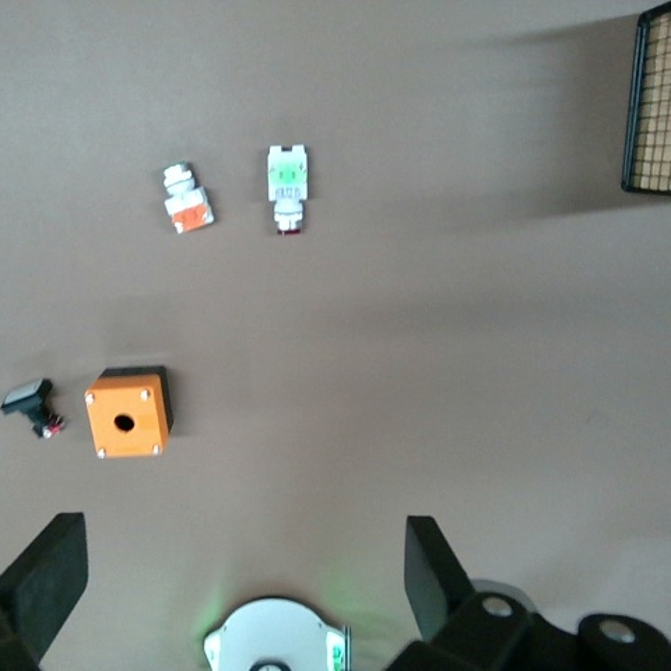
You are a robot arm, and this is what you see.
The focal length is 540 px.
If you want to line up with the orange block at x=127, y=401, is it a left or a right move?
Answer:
Left
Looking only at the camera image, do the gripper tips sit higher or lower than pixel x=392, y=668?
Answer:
Higher
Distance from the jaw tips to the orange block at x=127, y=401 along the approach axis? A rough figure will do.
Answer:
About 0.39 meters
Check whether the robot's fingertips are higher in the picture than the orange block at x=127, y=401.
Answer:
No
